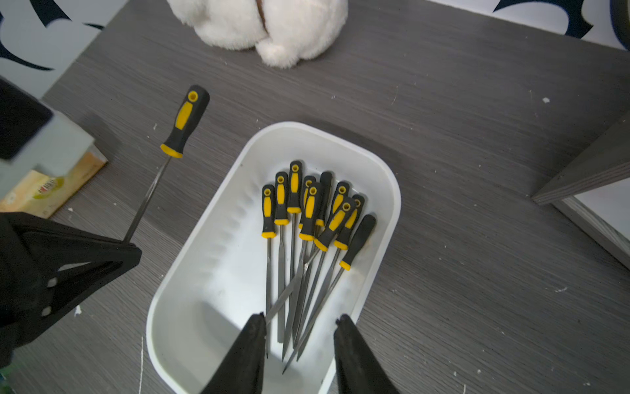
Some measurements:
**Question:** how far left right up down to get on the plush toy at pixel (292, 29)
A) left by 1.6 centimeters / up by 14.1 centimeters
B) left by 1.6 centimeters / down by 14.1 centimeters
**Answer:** A

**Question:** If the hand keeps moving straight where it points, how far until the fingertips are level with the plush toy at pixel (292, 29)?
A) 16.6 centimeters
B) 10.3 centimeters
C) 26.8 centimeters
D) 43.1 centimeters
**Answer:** C

